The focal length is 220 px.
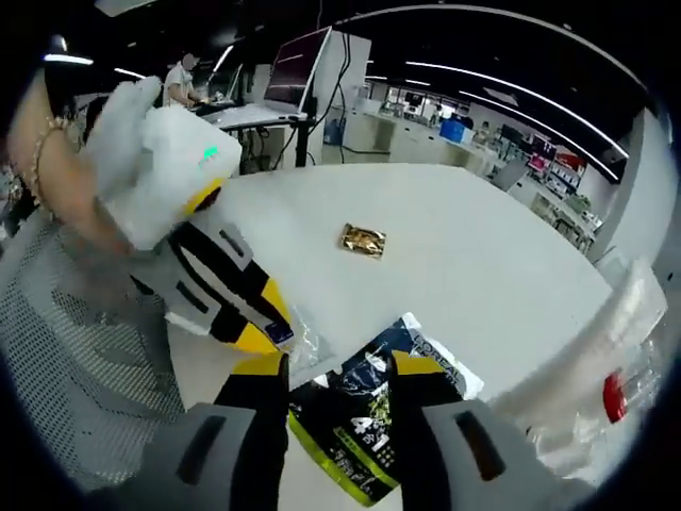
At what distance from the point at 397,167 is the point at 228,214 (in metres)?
0.535

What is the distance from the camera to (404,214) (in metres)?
0.406

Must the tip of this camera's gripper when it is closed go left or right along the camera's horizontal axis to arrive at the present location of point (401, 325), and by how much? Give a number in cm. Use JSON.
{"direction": "right", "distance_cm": 5.2}

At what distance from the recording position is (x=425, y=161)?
233.2cm

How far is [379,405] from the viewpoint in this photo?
0.482ft

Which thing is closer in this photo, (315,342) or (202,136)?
(202,136)

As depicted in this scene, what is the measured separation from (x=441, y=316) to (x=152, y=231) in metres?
0.265

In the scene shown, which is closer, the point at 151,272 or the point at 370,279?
the point at 151,272

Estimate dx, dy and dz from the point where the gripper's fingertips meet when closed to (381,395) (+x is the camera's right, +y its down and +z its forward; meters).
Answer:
(0.024, 0.058, 0.026)

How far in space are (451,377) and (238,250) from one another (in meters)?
0.218

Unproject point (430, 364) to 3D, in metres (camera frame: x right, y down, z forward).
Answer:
(0.042, 0.049, 0.087)

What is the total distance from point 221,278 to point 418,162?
272.7cm

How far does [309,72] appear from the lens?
1.258 ft

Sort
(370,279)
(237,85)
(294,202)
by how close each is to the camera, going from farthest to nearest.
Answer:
(237,85), (294,202), (370,279)

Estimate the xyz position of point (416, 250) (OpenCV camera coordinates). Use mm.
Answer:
(117, -7, 322)

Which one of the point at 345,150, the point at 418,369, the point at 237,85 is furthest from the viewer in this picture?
the point at 345,150

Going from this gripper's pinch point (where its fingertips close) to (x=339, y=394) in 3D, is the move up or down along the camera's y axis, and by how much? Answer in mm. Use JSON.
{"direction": "down", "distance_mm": 55}

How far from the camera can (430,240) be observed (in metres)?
0.349

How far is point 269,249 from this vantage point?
0.280 meters

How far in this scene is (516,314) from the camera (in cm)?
23.9

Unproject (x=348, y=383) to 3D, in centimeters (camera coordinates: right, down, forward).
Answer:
(0.8, 10.4, 16.1)

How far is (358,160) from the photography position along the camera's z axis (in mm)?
3037

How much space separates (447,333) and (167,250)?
261 millimetres

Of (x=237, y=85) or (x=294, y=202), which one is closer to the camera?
(x=294, y=202)

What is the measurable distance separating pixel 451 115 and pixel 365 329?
5820 mm

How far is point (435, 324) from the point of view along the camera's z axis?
220mm

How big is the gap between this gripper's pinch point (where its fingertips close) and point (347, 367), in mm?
60
